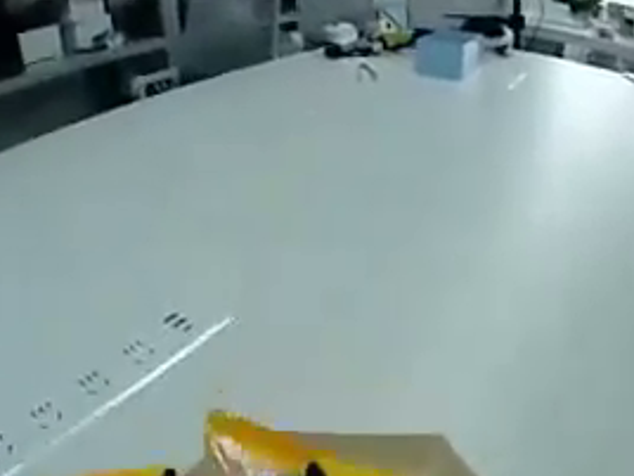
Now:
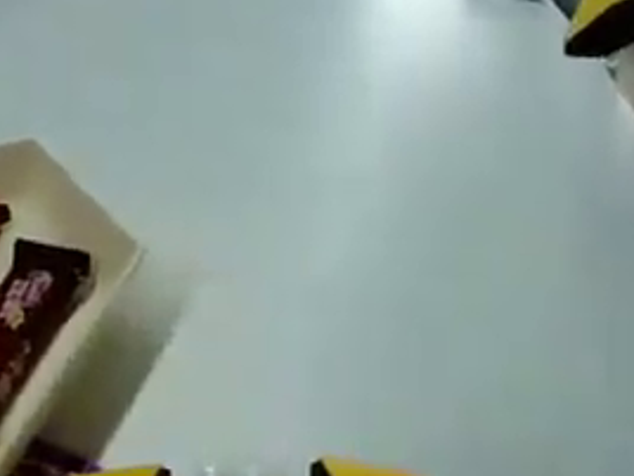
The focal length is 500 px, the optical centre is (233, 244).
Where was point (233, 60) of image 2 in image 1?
[542, 298]
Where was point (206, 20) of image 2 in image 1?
[496, 222]
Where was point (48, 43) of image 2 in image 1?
[338, 215]
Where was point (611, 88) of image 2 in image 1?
out of view
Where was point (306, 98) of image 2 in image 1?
[613, 367]
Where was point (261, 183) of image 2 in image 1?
out of view
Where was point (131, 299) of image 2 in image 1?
out of view
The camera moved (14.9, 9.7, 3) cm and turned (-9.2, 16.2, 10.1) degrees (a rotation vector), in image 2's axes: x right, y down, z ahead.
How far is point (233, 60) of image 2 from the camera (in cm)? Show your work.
Match in image 1: (542, 298)
Lens distortion: too large to triangulate
Depth by eye ~ 39.2 cm
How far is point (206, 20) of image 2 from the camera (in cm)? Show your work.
Match in image 1: (496, 222)
Lens distortion: too large to triangulate
Depth by eye ~ 49.2 cm
